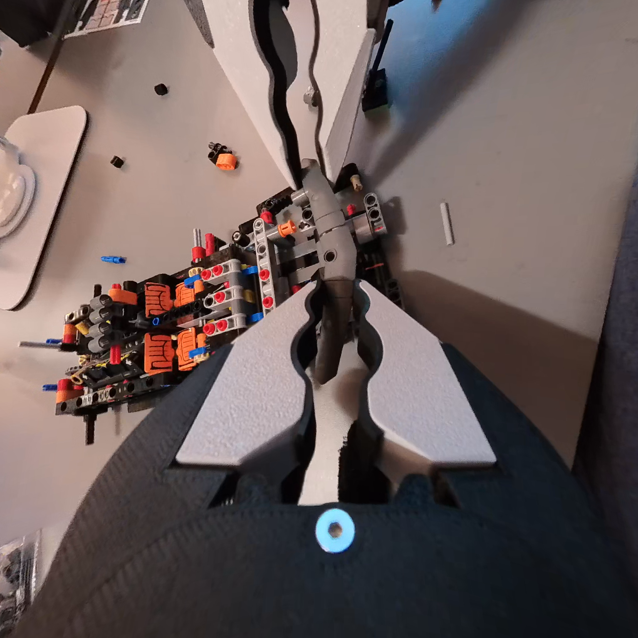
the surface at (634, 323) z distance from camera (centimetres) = 10.6
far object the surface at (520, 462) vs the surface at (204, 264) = surface at (204, 264)
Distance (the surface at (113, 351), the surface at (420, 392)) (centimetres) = 18.1
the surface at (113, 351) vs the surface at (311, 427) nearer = surface at (311, 427)
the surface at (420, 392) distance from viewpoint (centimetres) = 7.7
